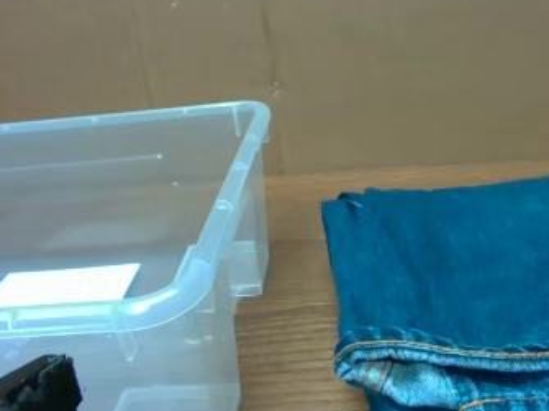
Would you say the denim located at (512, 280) is left or right of the gripper? Tell me briefly.
Confirmed: right.
How far does the arm still need to advance before the fingertips are even with the denim? I need it in cm. Tell me briefly.
About 21 cm along the axis.
